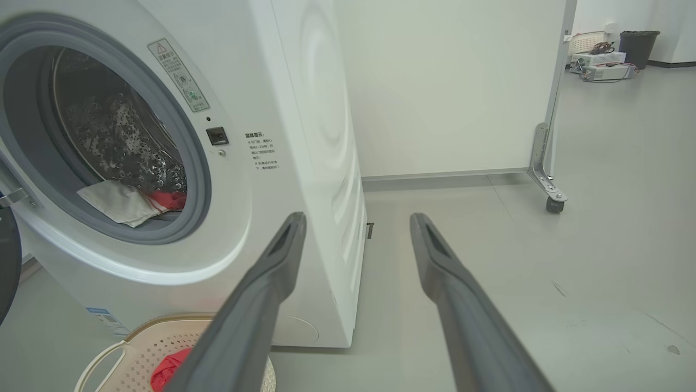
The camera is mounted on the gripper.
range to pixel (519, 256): 67.2 centimeters
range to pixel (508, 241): 72.3 centimeters
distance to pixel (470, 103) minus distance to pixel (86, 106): 31.4 centimeters
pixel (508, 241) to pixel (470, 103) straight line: 42.2 centimeters
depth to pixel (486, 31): 69.1 centimeters
